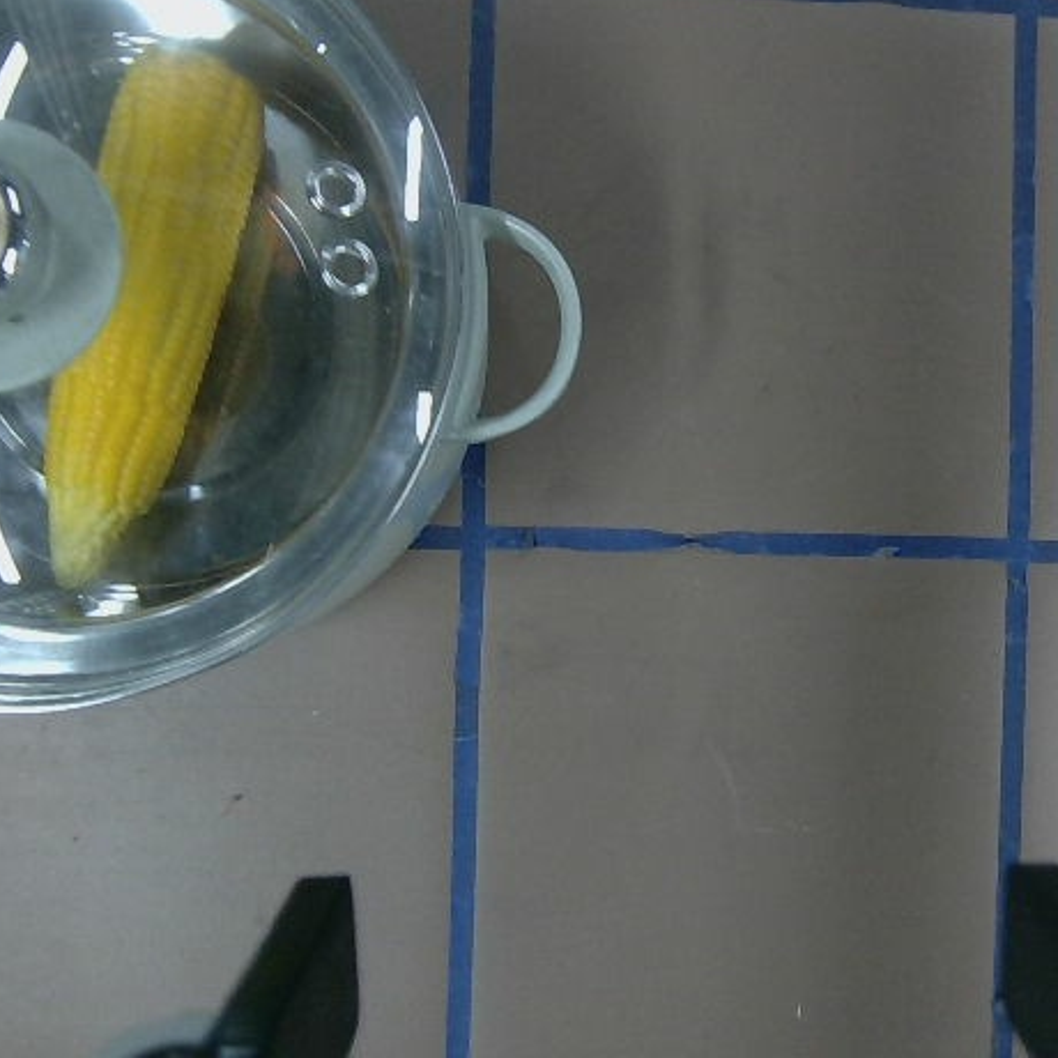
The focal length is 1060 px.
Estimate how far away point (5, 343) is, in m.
0.26
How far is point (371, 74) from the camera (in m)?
0.32
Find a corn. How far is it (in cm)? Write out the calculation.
Location: (182, 143)
Opposite edges: (73, 585), (206, 54)
Size in the image = sqrt((206 - 73)^2 + (585 - 54)^2) = 547 px
Actual size: about 18.4 cm
Depth = focal length * actual size / size in the image = 1060 * 18.4 / 547 = 35.7 cm
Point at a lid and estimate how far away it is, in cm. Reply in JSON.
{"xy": [162, 274], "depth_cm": 34.8}
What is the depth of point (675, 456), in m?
0.45
